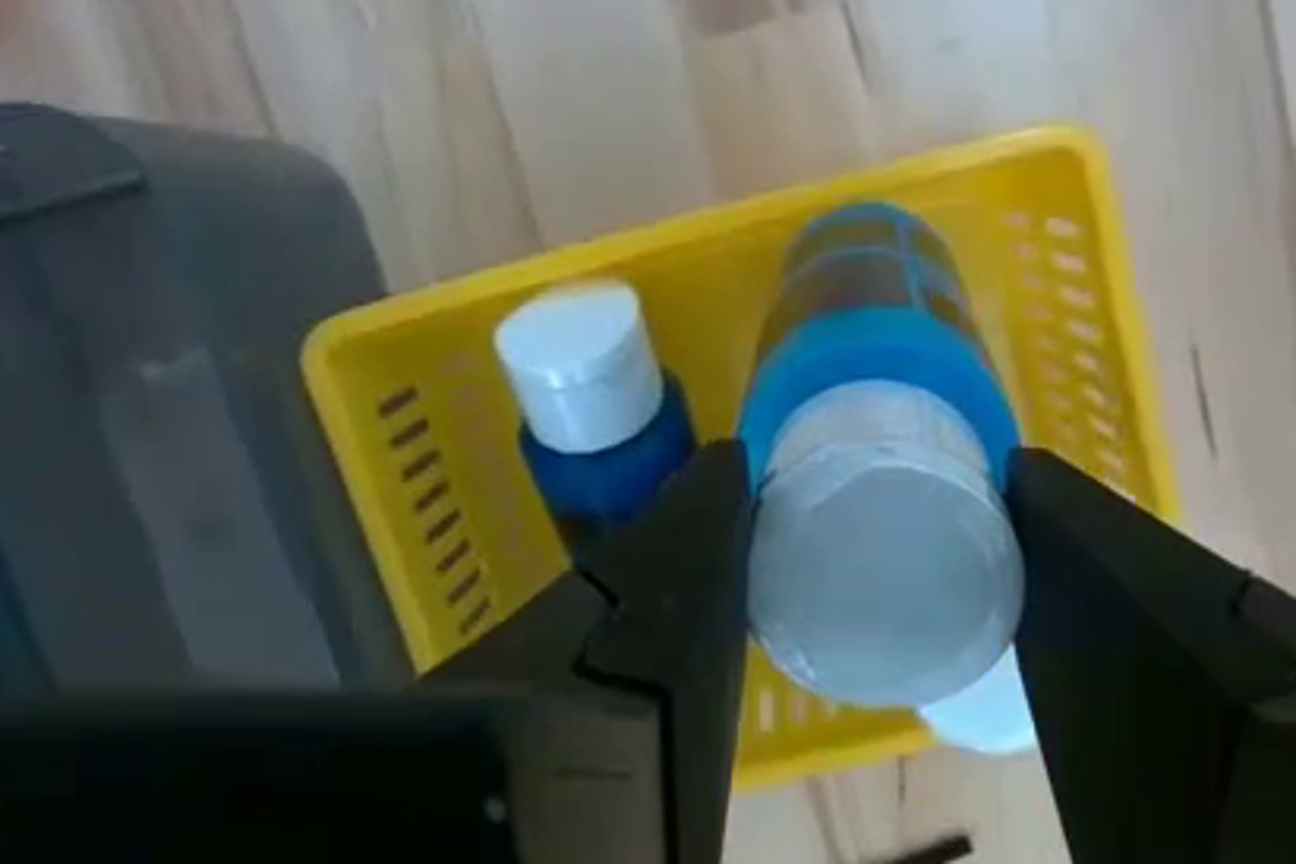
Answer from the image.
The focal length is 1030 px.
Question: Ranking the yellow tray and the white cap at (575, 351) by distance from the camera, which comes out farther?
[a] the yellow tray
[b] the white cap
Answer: [a]

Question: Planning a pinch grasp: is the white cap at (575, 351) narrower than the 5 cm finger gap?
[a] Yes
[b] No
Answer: [a]

